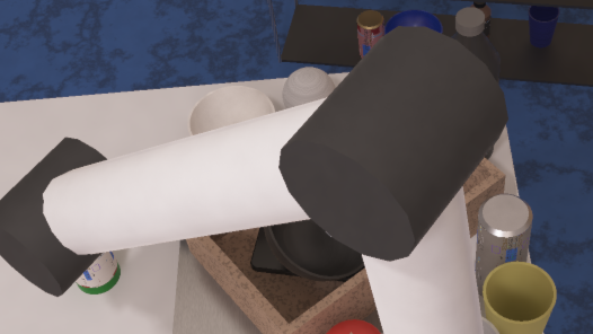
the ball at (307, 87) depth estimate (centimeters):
121.5
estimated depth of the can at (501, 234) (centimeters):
97.5
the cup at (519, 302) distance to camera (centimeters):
103.3
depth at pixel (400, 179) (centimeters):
46.7
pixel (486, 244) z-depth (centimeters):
99.9
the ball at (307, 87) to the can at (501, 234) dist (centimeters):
34.4
